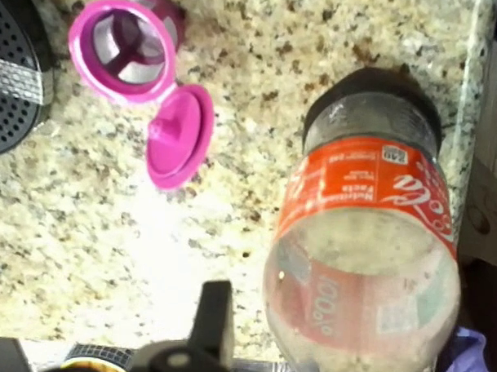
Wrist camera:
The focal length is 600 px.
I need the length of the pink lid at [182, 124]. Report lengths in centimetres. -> 5.1
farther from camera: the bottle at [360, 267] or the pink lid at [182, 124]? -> pink lid
